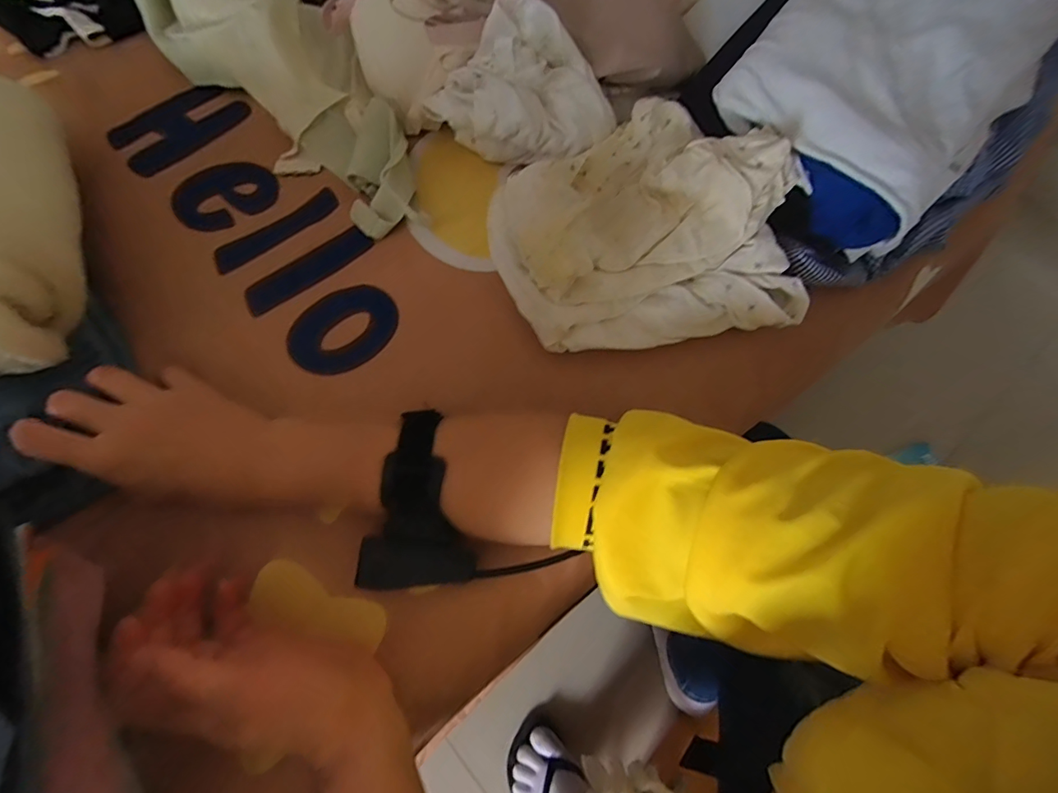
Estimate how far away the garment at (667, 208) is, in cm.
34.4
